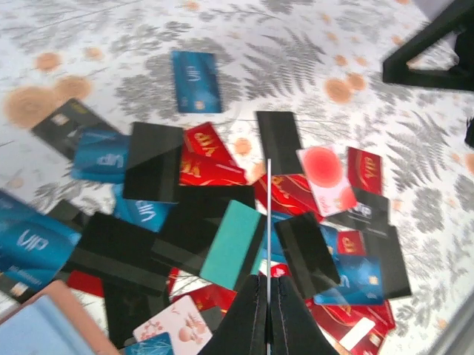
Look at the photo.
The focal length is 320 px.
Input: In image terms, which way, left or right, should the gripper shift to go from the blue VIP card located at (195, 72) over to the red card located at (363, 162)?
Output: right
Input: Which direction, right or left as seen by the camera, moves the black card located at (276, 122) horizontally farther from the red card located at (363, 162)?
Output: left
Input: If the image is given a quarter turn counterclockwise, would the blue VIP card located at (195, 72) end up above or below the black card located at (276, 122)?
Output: below
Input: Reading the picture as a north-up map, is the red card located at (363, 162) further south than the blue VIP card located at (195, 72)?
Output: yes
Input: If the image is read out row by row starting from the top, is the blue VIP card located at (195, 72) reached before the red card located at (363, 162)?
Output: yes
